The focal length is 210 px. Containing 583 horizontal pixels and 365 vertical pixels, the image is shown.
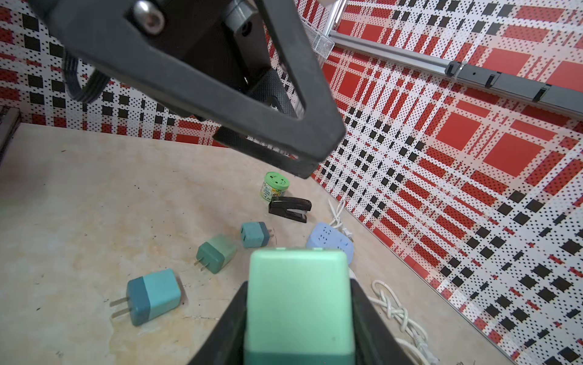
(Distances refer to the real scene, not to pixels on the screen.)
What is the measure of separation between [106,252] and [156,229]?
0.067 meters

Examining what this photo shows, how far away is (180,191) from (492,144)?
709 mm

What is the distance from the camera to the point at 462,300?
525mm

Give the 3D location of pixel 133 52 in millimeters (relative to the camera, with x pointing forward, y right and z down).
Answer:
(56, -43, -33)

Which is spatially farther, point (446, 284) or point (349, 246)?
point (446, 284)

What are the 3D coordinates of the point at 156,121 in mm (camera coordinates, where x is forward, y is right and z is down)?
(597, -390, -167)

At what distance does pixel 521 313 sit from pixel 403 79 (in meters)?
0.605

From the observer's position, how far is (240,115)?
0.066 metres

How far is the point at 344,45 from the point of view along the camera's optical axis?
0.702m

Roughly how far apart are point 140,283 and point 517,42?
2.593 ft

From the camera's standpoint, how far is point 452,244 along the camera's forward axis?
53.6cm

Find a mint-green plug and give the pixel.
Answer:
[298, 297]

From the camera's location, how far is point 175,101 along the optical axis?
0.210ft

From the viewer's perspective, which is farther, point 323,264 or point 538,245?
point 538,245

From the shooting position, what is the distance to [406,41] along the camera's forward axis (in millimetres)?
580

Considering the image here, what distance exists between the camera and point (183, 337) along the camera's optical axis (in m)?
0.238

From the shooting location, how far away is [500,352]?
459 millimetres
